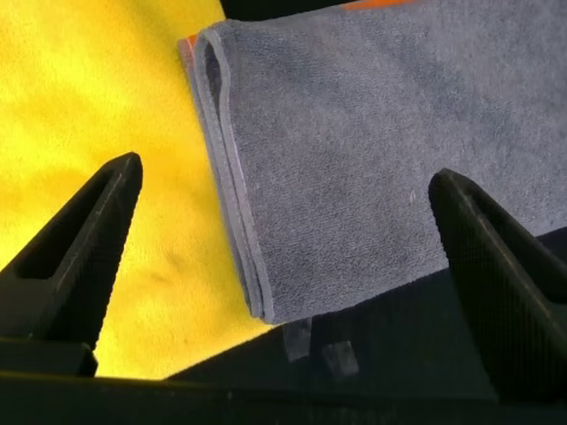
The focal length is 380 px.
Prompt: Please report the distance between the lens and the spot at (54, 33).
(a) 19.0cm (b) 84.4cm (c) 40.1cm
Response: (a)

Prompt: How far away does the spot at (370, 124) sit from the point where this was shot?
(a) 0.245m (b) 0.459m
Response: (a)

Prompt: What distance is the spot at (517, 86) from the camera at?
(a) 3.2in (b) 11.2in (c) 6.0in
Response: (b)

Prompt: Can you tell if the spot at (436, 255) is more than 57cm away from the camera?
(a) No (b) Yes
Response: (a)

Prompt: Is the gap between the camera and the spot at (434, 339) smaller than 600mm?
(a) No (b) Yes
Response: (b)

